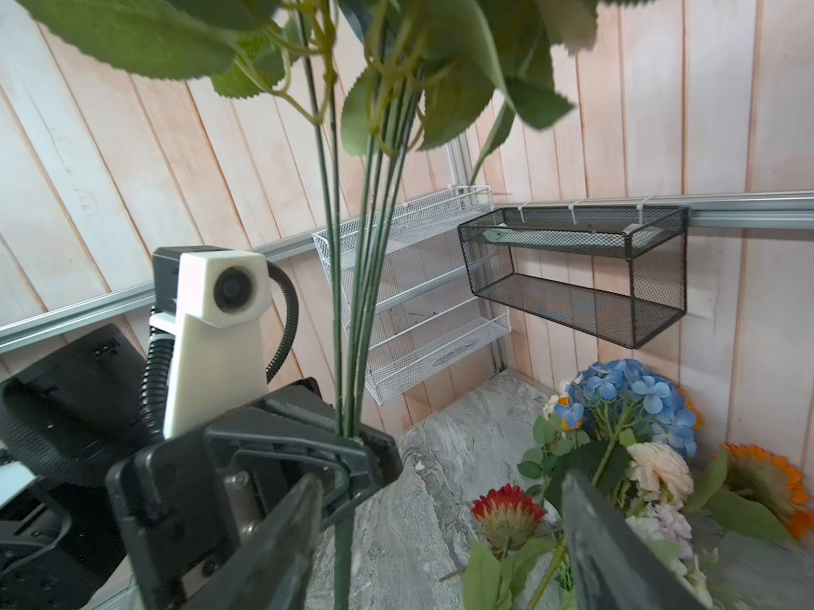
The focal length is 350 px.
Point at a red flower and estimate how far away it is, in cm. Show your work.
Pixel: (506, 511)
Edges: (482, 533), (530, 498)
Apparent size = √((530 − 482)² + (533 − 498)²) = 59 px
Physical size ≈ 7.8 cm
Depth = focal length × physical size ÷ apparent size = 350 × 7.8 ÷ 59 = 46.3 cm
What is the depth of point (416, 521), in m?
0.559
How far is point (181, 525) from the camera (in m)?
0.141
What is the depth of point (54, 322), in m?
0.491
